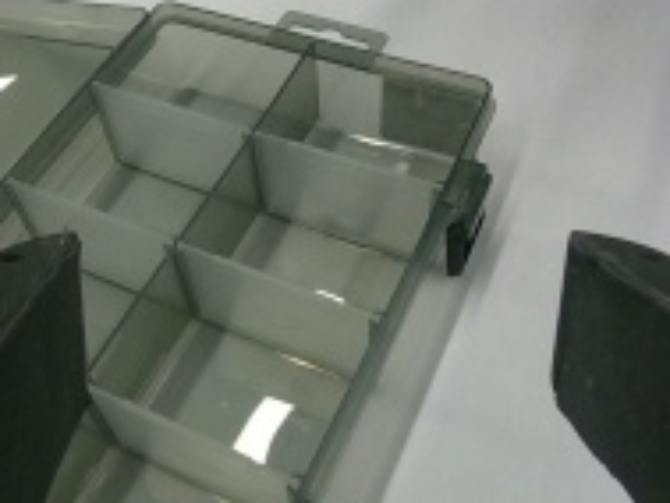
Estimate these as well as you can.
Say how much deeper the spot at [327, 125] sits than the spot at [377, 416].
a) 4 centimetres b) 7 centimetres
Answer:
b) 7 centimetres
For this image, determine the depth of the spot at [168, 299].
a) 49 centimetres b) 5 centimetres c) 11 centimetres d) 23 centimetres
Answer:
d) 23 centimetres
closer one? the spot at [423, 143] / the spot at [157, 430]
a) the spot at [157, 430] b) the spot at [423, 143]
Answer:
a) the spot at [157, 430]
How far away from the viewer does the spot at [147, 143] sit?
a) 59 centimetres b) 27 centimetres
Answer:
b) 27 centimetres
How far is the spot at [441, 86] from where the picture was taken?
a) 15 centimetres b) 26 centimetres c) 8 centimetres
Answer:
b) 26 centimetres
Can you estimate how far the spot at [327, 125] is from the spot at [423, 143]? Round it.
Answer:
4 centimetres
